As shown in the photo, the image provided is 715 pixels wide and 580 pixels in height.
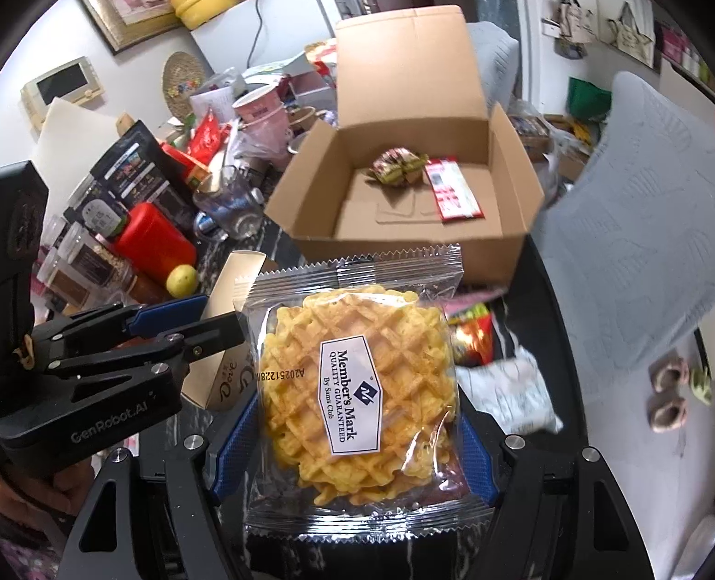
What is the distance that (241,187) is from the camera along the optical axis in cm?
44.8

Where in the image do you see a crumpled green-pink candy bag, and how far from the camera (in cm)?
(398, 166), 36.7 cm

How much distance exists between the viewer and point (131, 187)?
0.365m

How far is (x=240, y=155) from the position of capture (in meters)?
0.432

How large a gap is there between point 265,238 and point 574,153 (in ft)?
5.088

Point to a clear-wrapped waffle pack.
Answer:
(356, 385)

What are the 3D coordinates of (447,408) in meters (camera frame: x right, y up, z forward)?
(0.031, -0.040, 0.088)

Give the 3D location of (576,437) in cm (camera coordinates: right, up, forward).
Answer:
(21.4, -13.8, 18.4)

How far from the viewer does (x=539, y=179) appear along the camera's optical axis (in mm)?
1248

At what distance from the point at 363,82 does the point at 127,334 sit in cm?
44.8

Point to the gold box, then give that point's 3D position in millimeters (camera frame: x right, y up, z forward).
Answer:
(222, 362), at (-72, -38, 136)

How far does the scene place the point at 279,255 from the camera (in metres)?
0.404

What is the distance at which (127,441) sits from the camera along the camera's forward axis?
0.302m

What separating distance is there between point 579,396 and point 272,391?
0.285 m

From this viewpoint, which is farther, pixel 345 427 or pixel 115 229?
pixel 115 229

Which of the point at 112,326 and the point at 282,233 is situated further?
the point at 282,233

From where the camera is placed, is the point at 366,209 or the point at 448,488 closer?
the point at 448,488

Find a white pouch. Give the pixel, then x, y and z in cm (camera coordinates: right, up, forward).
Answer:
[513,394], at (12.3, -8.0, 18.8)

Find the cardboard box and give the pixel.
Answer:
(508, 242)

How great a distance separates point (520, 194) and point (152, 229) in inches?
19.64

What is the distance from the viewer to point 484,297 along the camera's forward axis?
26.7 centimetres

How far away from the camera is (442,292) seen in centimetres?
10.9

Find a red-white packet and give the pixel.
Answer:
(453, 191)
